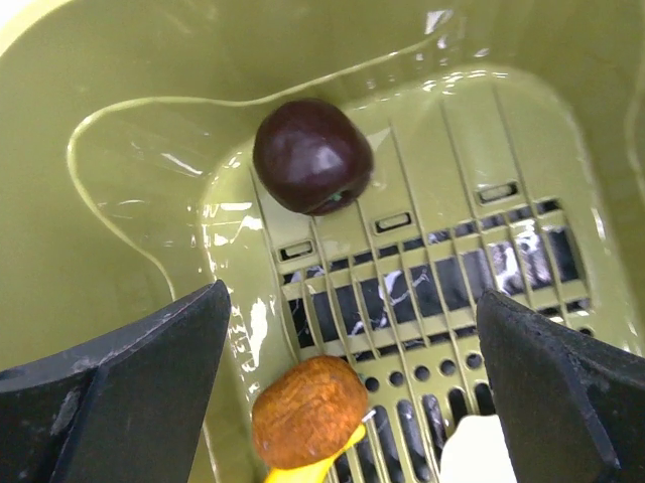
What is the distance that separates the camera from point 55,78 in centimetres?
16.8

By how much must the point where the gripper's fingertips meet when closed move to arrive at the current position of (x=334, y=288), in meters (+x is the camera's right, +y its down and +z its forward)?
(-0.002, 0.009, 0.122)

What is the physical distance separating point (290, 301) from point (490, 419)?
5.32 inches

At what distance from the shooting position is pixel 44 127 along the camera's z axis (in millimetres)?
178

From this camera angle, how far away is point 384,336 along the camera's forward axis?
26.1 cm

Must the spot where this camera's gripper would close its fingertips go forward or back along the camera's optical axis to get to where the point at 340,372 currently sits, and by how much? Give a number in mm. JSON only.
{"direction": "forward", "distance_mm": 86}

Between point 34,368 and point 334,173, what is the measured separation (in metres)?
0.16

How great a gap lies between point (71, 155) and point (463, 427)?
0.23 metres

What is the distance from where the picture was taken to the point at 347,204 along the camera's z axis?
0.823 feet

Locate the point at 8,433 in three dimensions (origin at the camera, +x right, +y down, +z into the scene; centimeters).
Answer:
(-4.2, 2.6, 6.1)

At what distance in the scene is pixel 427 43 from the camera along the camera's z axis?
22.0cm

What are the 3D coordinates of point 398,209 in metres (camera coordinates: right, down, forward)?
(0.047, -0.019, 0.262)

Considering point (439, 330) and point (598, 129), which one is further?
point (439, 330)

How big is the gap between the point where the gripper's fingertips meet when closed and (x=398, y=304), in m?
0.12

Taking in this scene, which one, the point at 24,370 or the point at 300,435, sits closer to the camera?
the point at 24,370

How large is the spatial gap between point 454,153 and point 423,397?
14.7 centimetres

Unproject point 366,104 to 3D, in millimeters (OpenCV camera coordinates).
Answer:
(27, -84, 264)

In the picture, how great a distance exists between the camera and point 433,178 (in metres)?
0.26

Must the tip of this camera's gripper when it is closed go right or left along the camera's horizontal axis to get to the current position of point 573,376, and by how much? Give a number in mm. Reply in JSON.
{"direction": "right", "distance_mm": 38}

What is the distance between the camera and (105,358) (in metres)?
0.09

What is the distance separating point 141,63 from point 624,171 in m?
0.23

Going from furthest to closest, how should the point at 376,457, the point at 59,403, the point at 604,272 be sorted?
the point at 376,457
the point at 604,272
the point at 59,403

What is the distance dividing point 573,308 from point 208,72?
22.7 centimetres

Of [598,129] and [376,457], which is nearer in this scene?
[598,129]

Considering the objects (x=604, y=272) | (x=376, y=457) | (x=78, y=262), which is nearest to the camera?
(x=78, y=262)

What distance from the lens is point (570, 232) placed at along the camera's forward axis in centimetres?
23.5

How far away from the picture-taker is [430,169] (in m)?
0.26
